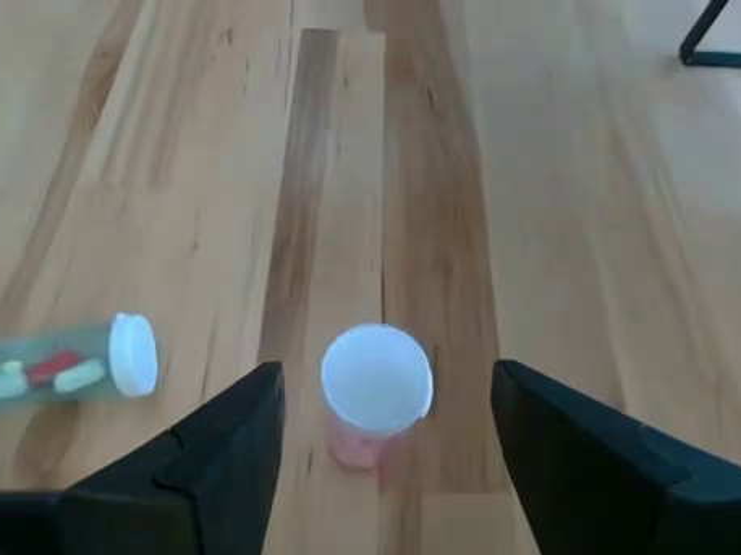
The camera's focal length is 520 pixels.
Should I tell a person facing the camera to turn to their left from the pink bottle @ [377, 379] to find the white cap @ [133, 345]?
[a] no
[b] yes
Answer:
[a] no
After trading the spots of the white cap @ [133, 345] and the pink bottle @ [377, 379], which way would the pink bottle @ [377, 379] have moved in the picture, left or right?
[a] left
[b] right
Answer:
[a] left
